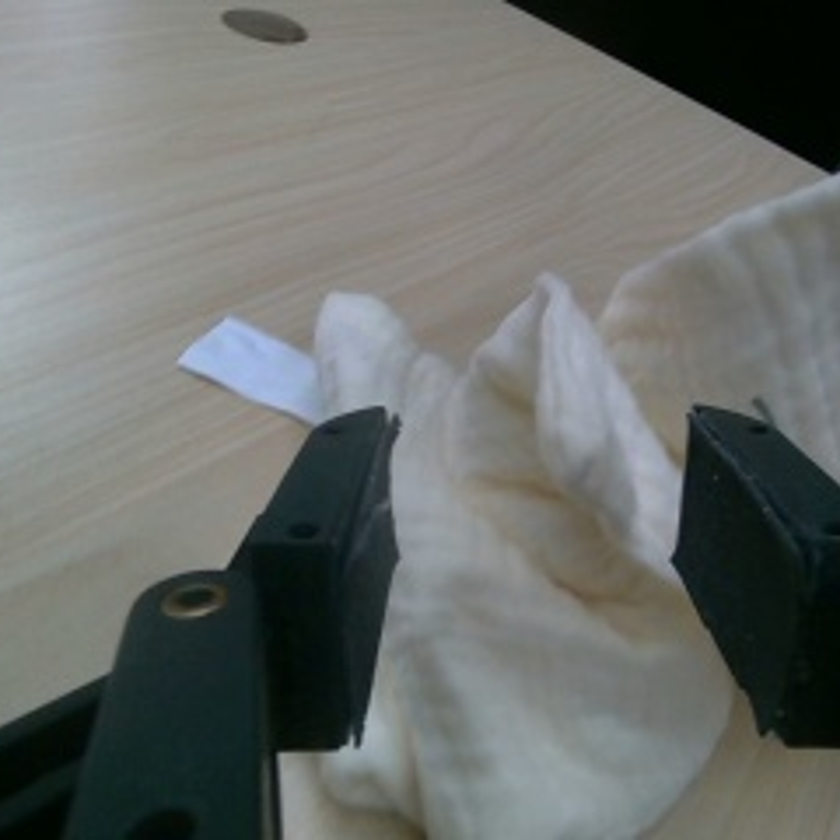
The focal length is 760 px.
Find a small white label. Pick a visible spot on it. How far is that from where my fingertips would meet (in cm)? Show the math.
Where the fingertips would meet: pixel (530, 470), depth ≈ 11.4 cm
Small white label: pixel (253, 369), depth ≈ 24.3 cm
Ahead = object depth - fingertip depth = 24.3 - 11.4 = 12.9 cm
Right of the fingertips ≈ -7.7 cm
Down from the fingertips ≈ -2.4 cm
Total distance = sqrt(ahead^2 + right^2 + down^2) = sqrt(12.9^2 + (-7.7)^2 + (-2.4)^2) = 15.2 cm
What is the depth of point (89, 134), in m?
0.315
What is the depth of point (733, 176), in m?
0.469
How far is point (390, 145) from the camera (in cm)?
37.9
